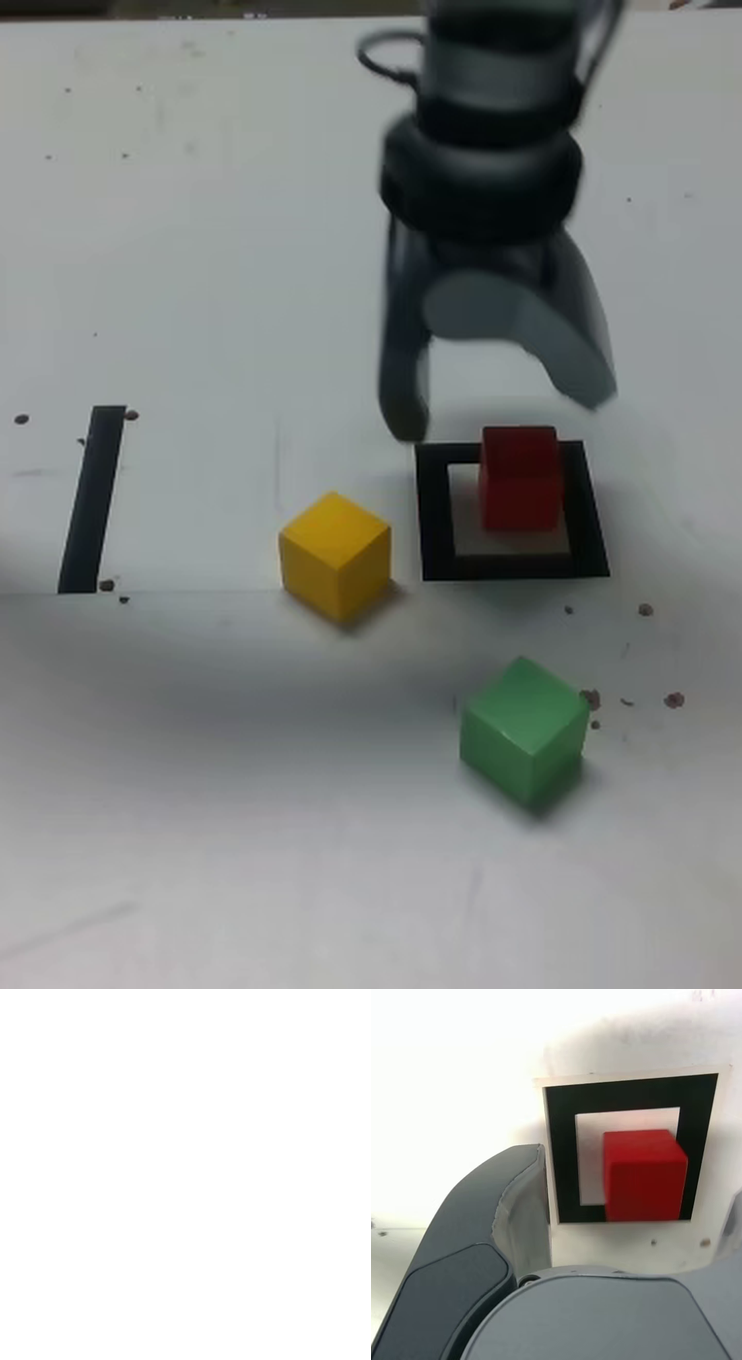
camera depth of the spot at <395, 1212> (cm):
24
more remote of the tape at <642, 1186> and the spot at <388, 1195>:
spot at <388, 1195>
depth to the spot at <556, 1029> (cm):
16
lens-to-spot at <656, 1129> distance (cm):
19
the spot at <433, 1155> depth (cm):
21
